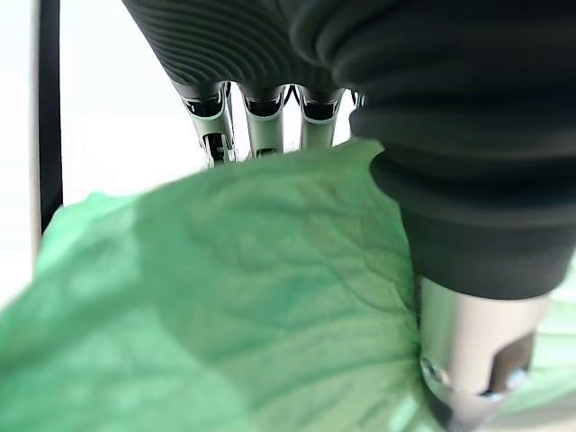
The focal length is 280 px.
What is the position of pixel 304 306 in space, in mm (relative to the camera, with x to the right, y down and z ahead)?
(4, 27, 104)

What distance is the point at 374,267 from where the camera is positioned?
0.332 ft

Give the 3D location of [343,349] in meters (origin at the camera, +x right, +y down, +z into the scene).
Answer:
(0.017, 0.041, 0.098)

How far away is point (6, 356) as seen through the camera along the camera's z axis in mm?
92

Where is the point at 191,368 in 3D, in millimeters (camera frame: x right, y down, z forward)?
(-38, 50, 104)

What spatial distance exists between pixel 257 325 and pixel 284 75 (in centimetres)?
8.3

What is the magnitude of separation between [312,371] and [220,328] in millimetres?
38

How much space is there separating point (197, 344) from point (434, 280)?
0.283 ft

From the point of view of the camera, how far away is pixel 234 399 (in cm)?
9.8

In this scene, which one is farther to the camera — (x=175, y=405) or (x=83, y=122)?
(x=83, y=122)

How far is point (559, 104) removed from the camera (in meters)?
0.04

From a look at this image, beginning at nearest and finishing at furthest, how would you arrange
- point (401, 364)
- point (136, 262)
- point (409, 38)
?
point (409, 38), point (401, 364), point (136, 262)

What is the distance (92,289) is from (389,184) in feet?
0.40

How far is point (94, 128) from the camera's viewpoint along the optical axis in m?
0.14

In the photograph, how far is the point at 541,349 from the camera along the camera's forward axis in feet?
0.34

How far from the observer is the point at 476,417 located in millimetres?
83

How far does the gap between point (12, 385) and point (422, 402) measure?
12.6cm

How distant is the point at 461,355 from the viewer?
0.07 metres

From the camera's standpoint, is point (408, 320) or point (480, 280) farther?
point (408, 320)

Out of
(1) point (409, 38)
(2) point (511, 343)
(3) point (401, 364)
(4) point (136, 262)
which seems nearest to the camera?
(1) point (409, 38)

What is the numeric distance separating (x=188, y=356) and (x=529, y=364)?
0.11 metres

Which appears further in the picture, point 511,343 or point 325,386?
point 325,386

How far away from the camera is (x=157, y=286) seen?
0.12 metres
